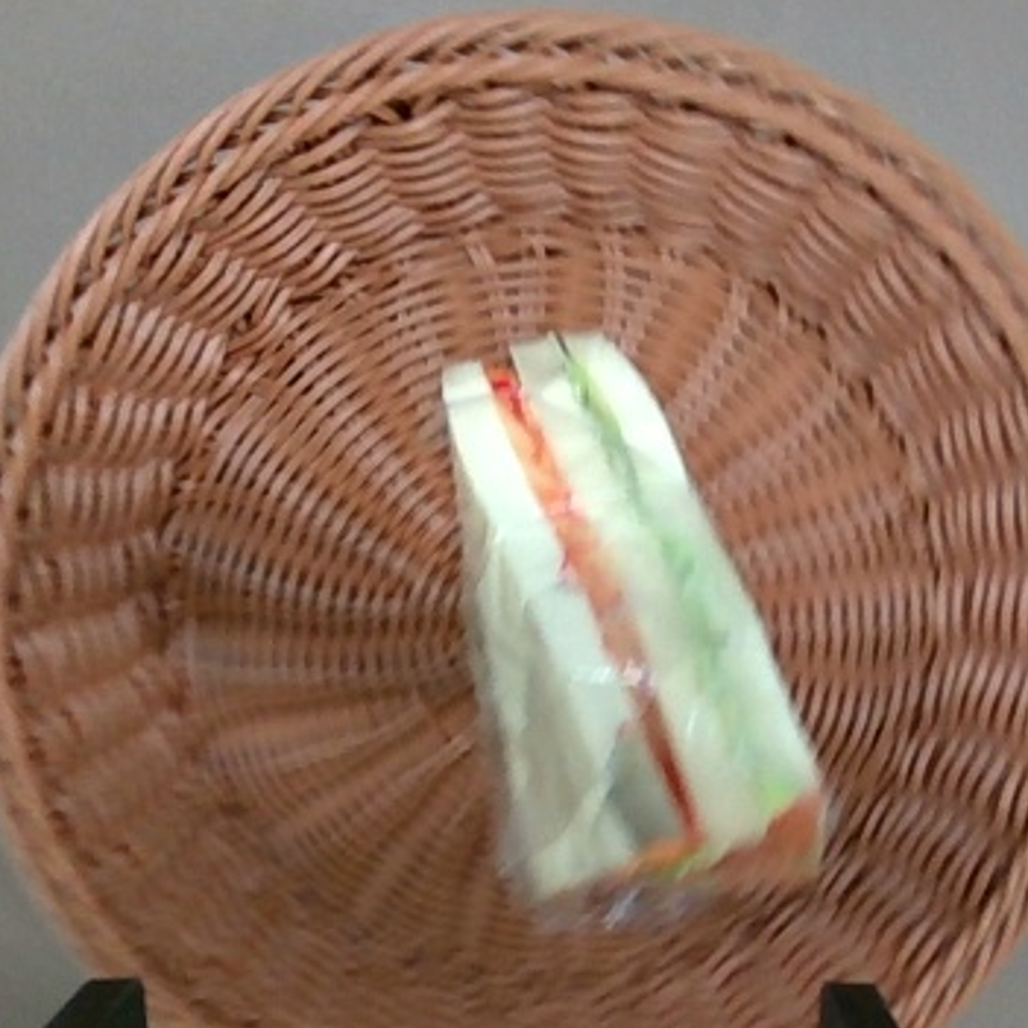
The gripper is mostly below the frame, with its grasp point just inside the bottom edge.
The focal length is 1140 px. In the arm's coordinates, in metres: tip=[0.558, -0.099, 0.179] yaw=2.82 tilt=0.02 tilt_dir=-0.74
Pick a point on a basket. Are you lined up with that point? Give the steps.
Basket: pixel (159, 508)
Going straight down, the gripper lands at: (529, 791)
Gap right in the image ≈ -0.105 m
Gap up in the image ≈ 0.064 m
Image right, in the arm's axes = (cos(yaw), sin(yaw)) = (cos(2.82), sin(2.82)) = (-0.949, 0.316)
Image up, in the arm's axes = (-sin(yaw), cos(yaw)) = (-0.316, -0.949)
Move = gap right · image right + gap up · image up = -0.105 · (-0.949, 0.316) + 0.064 · (-0.316, -0.949) = (0.079, -0.094) m
New position = tip + move = (0.558, -0.099) + (0.079, -0.094) = (0.637, -0.193) m
Distance to move = √(0.079² + (-0.094)²) = 0.123 m
Lined up (within 0.02 m)? 0.123 ≥ 0.02, so no
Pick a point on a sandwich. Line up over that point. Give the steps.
Sandwich: pixel (613, 637)
Going straight down, the gripper lands at: (529, 791)
Gap right in the image ≈ 0.019 m
Gap up in the image ≈ 0.041 m
Image right, in the arm's axes = (cos(yaw), sin(yaw)) = (cos(2.82), sin(2.82)) = (-0.949, 0.316)
Image up, in the arm's axes = (-sin(yaw), cos(yaw)) = (-0.316, -0.949)
Move = gap right · image right + gap up · image up = 0.019 · (-0.949, 0.316) + 0.041 · (-0.316, -0.949) = (-0.031, -0.033) m
New position = tip + move = (0.558, -0.099) + (-0.031, -0.033) = (0.527, -0.132) m
Distance to move = √((-0.031)² + (-0.033)²) = 0.045 m
Lined up before the move (within 0.02 m)? 0.045 ≥ 0.02, so no
